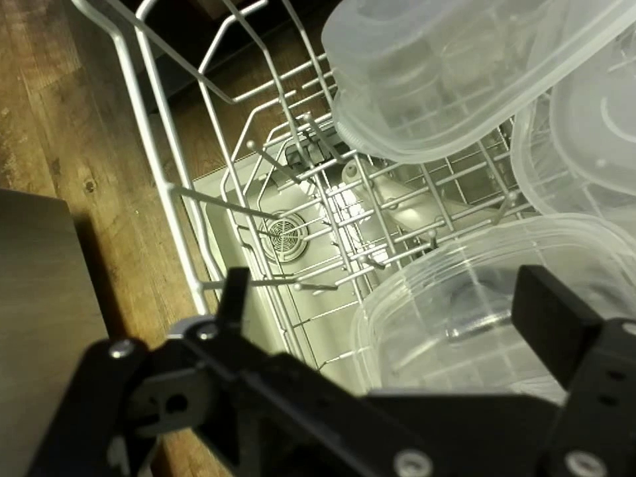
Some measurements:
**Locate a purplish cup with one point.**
Not in this picture.

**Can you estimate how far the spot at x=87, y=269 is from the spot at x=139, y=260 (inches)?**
5.0

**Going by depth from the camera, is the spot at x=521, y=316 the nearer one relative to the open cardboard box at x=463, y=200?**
Not in view.

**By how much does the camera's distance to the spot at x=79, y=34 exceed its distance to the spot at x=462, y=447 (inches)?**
39.4

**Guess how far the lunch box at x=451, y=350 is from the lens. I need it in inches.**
11.7

